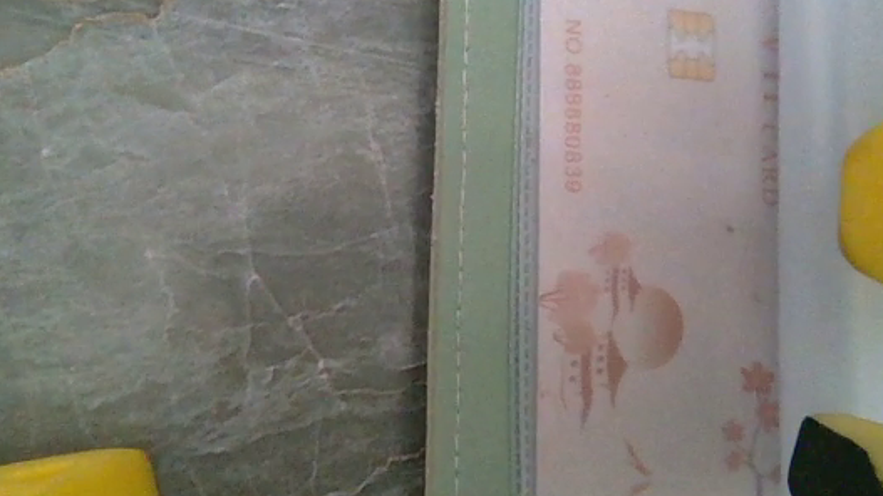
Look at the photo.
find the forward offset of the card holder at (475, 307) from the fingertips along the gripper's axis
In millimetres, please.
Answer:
11 mm.
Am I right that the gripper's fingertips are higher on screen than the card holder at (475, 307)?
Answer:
No.
